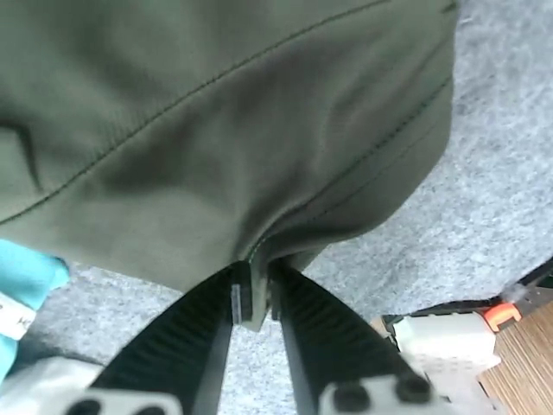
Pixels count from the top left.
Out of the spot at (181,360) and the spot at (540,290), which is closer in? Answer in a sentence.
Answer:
Of the spot at (181,360) and the spot at (540,290), the one in front from the camera's view is the spot at (181,360).
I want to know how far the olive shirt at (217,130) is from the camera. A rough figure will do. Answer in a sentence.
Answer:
The camera sees the olive shirt at (217,130) at a depth of 4 inches.
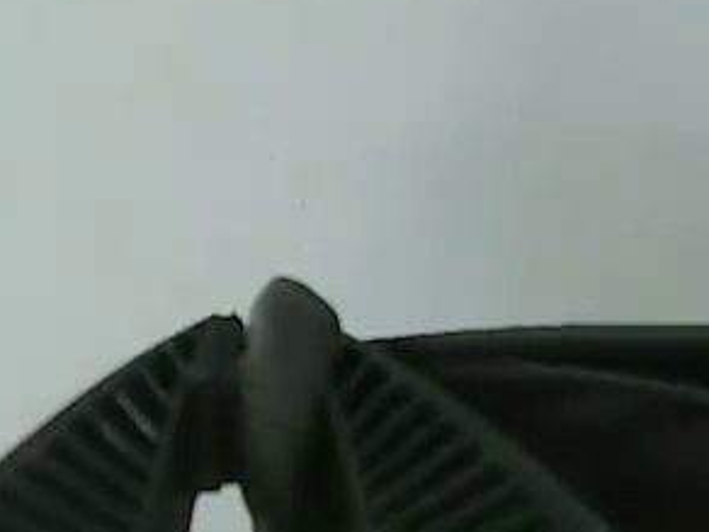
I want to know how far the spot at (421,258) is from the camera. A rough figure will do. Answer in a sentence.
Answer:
The camera sees the spot at (421,258) at a depth of 16 inches.
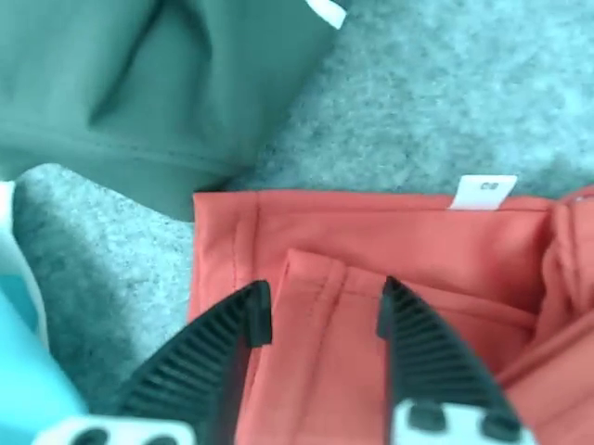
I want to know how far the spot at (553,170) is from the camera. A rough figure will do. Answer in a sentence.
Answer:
The camera sees the spot at (553,170) at a depth of 5 inches.
